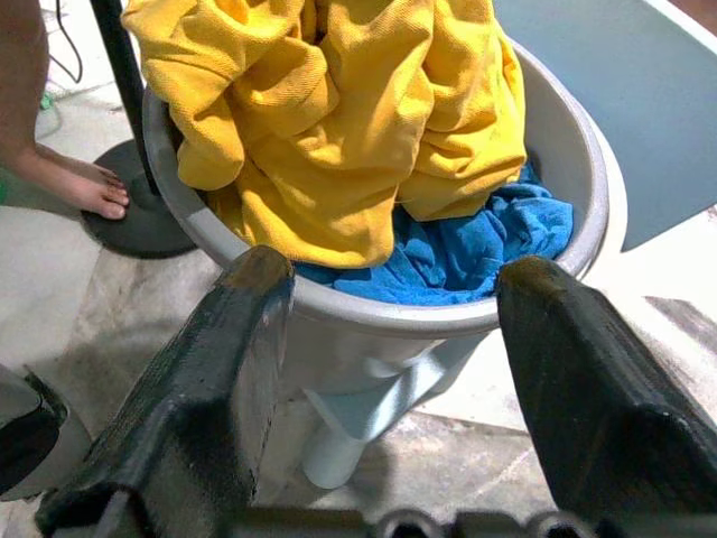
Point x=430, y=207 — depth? Approx. 321 millimeters.
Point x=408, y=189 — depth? Approx. 306 millimeters.
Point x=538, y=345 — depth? Approx. 82 millimeters.
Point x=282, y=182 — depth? Approx. 276 millimeters.
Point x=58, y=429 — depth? Approx. 431 millimeters.
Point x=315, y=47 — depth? Approx. 235 millimeters.
